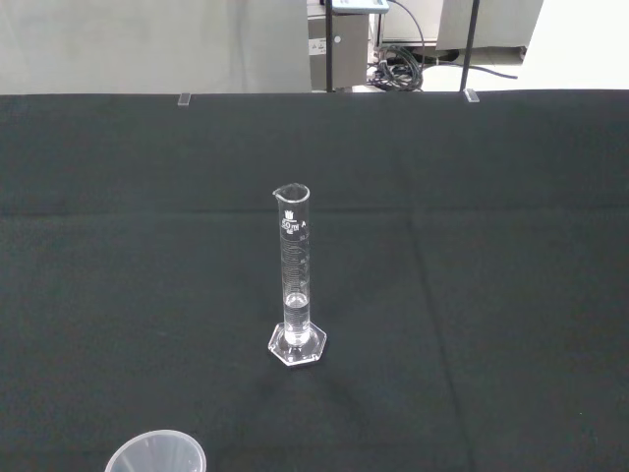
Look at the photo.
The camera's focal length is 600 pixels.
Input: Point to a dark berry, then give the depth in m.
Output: I can't tell, because I don't see any dark berry.
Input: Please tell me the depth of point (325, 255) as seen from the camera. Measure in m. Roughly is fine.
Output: 0.74 metres
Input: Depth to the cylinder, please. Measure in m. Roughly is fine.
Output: 0.56 metres
